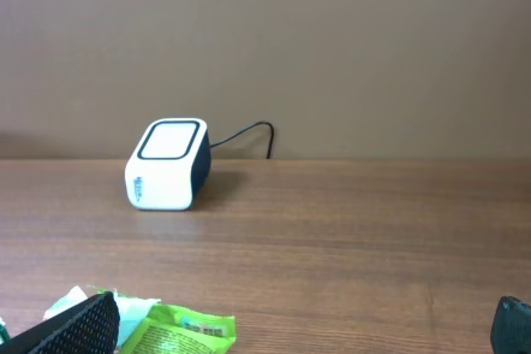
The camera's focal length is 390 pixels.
Where does the scanner at (168, 164) sit laterally compared with the fingertips (meters)? Number only. Positive means left. -> 0.175
0.2 m forward along the gripper axis — would that still leave it short of the scanner at (168, 164)? Return a boolean. -> true
